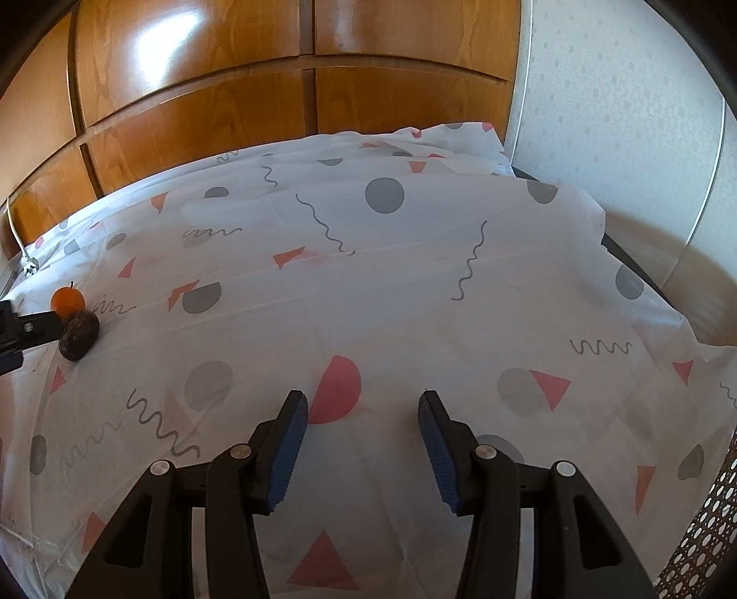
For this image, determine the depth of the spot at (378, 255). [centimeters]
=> 19.5 centimeters
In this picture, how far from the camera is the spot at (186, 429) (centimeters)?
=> 11.2 centimeters
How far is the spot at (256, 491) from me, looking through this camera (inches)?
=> 2.4 inches
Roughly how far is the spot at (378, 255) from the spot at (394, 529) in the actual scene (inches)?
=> 6.5 inches
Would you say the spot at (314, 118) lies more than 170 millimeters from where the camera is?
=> yes
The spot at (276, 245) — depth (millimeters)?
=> 209 millimeters
